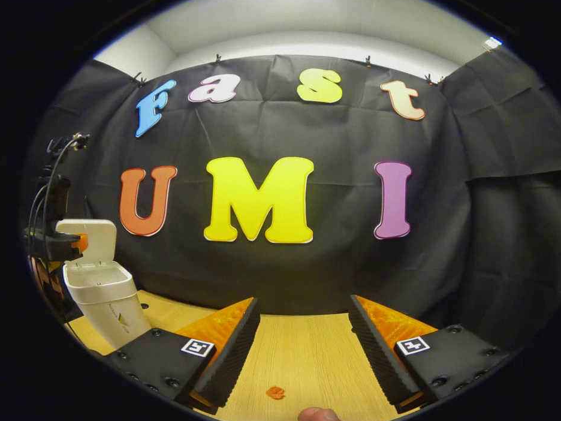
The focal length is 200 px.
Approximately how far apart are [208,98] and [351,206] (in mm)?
728

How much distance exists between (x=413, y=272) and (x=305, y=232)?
1.533 feet

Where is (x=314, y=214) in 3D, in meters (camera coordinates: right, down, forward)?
(0.103, 0.013, 0.570)

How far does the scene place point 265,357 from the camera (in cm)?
37.9

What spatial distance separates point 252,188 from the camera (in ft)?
1.88

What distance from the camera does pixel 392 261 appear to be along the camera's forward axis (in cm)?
57.2

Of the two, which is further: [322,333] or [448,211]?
[448,211]

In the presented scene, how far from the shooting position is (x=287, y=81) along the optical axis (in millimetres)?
641

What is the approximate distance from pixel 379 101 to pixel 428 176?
436 mm

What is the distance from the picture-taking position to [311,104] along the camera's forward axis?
0.64 meters

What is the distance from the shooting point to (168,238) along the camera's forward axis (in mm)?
581

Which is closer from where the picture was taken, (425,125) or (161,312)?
(161,312)

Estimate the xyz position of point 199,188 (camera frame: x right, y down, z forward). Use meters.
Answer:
(-0.266, -0.080, 0.584)

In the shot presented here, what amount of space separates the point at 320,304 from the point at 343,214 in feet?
1.23

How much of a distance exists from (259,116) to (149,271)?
780mm

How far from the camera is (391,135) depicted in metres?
0.61

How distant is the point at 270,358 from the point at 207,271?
37.1 cm

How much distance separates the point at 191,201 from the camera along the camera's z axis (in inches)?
22.89

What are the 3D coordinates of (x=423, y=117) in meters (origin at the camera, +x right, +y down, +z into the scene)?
(0.652, -0.514, 0.614)

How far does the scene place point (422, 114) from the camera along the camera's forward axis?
617 mm
